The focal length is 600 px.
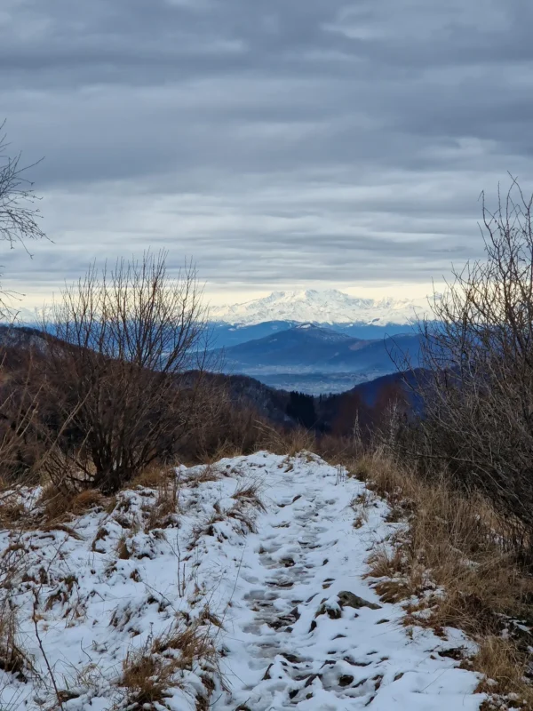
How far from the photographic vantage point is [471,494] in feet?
25.1

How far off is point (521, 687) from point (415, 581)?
5.36ft

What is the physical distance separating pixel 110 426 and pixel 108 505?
1.22 m

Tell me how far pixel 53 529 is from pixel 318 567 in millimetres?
3020

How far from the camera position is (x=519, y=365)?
208 inches

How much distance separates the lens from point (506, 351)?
5.55 meters

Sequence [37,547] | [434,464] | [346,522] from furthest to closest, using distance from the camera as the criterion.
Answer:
1. [434,464]
2. [346,522]
3. [37,547]

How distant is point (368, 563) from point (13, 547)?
355cm

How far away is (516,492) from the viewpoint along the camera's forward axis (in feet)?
17.7

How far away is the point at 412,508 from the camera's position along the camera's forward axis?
7707 millimetres

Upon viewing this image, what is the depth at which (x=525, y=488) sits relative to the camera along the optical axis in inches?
204

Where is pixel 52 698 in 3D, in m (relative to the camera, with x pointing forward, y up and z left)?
(3.94, -2.24, 1.40)

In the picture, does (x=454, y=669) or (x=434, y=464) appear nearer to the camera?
(x=454, y=669)

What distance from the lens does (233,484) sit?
9.14m

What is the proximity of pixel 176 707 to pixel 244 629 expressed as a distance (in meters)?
1.29

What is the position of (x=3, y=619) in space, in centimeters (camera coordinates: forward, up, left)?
(460, -201, 200)

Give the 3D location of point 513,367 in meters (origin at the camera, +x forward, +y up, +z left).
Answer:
(5.33, -0.11, -2.18)

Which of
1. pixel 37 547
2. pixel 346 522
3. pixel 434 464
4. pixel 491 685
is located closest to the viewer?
pixel 491 685

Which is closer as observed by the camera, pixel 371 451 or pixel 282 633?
pixel 282 633

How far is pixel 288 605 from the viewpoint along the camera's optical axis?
546 cm

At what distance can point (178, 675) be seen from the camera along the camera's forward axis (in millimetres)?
4082

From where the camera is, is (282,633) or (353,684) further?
(282,633)

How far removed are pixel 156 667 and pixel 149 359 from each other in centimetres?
560
